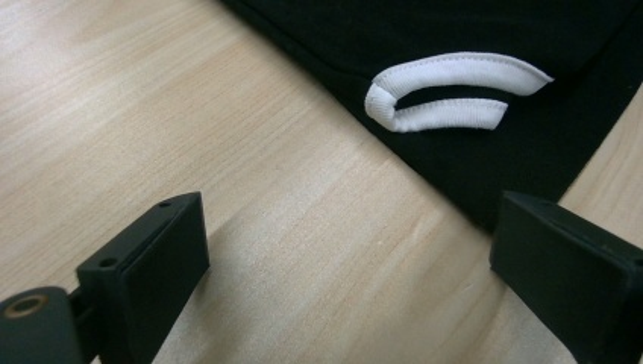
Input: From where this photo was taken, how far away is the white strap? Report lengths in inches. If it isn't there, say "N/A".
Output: About 4.1 inches.
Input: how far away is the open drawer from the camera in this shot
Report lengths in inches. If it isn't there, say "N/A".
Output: N/A
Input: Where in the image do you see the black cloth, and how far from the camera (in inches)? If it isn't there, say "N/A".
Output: (472, 84), 4.0 inches
